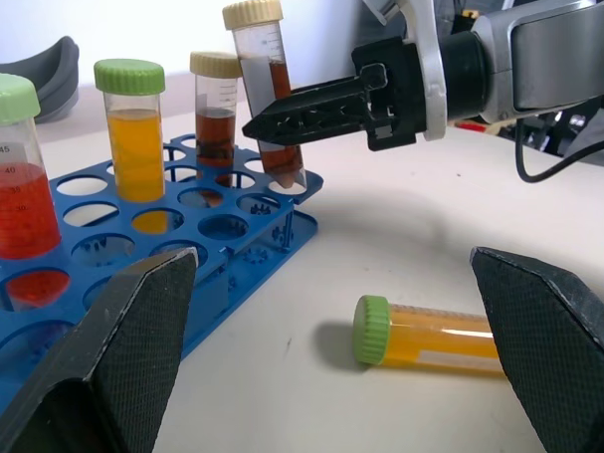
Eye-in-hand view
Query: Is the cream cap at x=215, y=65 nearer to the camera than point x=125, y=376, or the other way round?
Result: Point x=125, y=376
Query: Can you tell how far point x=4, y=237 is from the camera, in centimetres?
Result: Approximately 17.0 cm
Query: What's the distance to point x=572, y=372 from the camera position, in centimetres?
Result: Approximately 6.5 cm
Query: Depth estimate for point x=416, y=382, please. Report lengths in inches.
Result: Approximately 7.8 in
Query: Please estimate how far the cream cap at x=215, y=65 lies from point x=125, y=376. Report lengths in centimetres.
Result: Approximately 22.2 cm
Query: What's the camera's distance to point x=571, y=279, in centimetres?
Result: Approximately 7.3 cm
